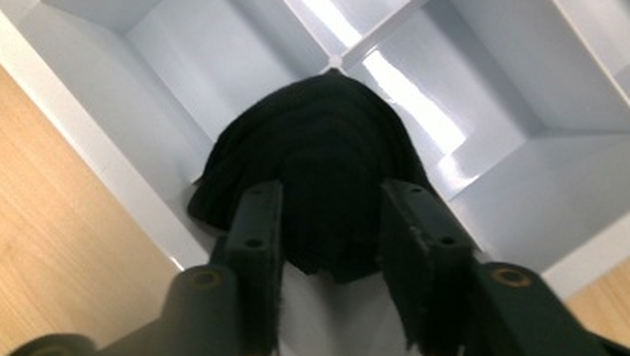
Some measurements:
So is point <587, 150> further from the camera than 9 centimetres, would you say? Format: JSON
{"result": true}
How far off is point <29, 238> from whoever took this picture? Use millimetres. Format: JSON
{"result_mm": 187}
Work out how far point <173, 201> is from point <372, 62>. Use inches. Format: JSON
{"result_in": 4.2}
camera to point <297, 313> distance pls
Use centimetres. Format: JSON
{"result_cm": 12.5}
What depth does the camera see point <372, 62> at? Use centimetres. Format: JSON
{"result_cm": 17.3}
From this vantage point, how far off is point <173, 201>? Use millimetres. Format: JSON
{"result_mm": 107}
